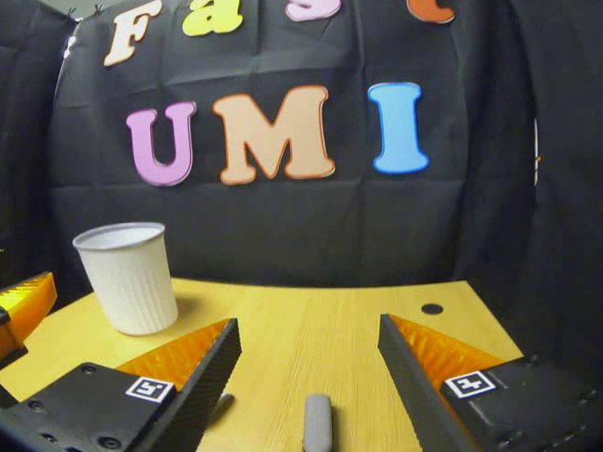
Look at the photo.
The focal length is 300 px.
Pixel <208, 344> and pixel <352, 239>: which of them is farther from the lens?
pixel <352, 239>
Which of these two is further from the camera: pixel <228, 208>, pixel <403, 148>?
pixel <228, 208>
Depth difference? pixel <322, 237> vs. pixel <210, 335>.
0.576 m
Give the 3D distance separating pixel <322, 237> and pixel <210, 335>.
0.584 m
